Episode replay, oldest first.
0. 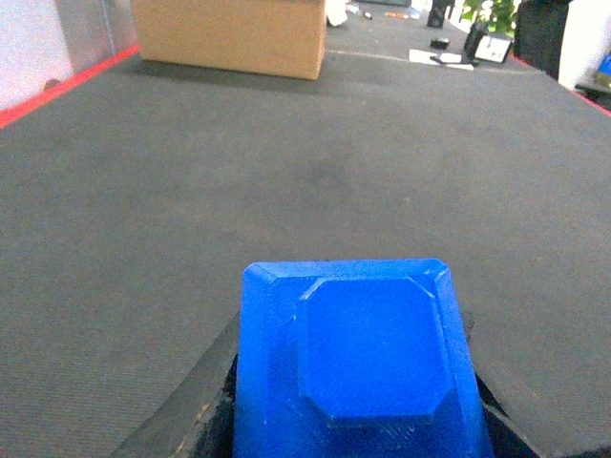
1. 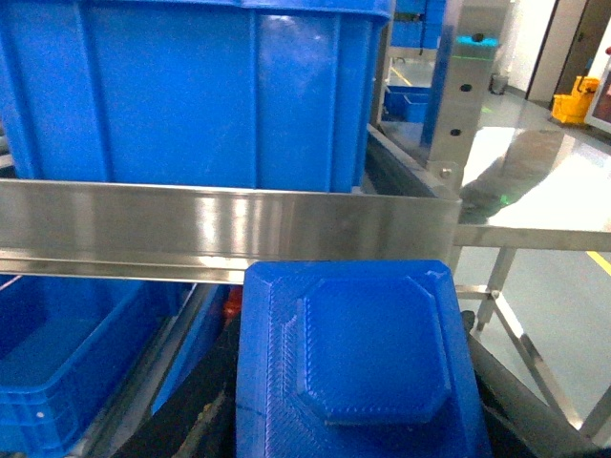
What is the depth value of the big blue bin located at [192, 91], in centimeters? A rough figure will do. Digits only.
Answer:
32
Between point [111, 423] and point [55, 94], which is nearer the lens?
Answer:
point [55, 94]
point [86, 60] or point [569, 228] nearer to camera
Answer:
point [86, 60]
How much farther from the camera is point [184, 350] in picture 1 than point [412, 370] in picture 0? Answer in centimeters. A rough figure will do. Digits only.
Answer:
65
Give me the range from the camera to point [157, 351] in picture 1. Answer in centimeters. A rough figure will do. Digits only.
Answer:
94
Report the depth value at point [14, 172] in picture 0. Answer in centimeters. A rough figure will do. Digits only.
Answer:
53
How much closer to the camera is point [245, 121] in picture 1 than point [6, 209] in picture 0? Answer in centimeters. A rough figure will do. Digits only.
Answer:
14
